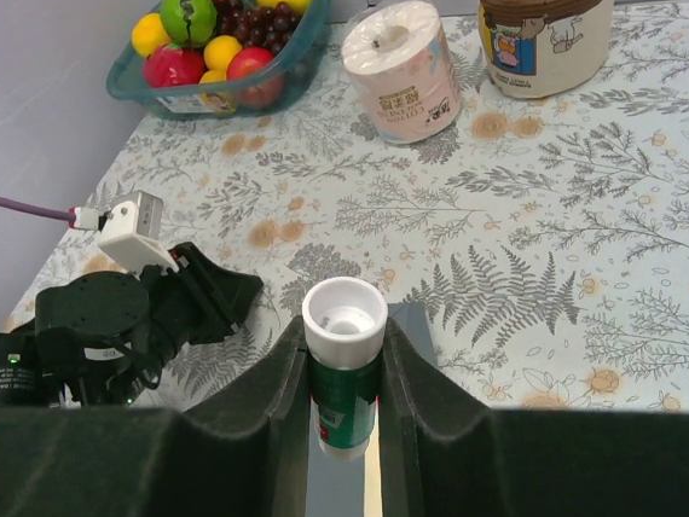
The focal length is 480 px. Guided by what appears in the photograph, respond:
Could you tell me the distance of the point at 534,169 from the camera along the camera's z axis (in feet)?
1.542

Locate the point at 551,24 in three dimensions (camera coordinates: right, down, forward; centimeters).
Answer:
(18.8, -21.2, 42.7)

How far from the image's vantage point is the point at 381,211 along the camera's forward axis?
1.710 ft

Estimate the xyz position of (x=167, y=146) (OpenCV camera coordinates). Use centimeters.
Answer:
(-27.7, -17.5, 74.9)

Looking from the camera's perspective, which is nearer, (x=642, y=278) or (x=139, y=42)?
(x=642, y=278)

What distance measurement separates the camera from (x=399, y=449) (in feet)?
0.282

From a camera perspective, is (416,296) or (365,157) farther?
(365,157)

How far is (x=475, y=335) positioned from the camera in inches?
16.34

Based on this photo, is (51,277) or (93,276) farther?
(51,277)

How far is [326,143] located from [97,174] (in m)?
0.455

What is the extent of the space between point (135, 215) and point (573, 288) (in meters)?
0.373

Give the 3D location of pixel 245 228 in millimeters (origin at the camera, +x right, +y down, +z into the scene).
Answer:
(-122, -36, 592)

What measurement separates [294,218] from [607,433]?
545mm

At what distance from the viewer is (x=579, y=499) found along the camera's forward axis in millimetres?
30

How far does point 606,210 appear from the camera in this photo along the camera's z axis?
0.421 m

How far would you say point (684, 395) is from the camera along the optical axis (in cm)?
33.3

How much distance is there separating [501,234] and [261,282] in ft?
0.839

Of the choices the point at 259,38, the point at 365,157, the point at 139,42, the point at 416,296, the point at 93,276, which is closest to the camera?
the point at 93,276

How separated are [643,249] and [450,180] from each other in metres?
0.194

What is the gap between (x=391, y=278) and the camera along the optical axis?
0.477 m

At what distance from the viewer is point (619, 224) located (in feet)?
1.348

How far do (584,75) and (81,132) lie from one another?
74.4cm

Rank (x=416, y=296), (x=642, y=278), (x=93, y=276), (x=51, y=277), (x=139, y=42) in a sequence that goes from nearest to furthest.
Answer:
(x=93, y=276) < (x=642, y=278) < (x=416, y=296) < (x=51, y=277) < (x=139, y=42)
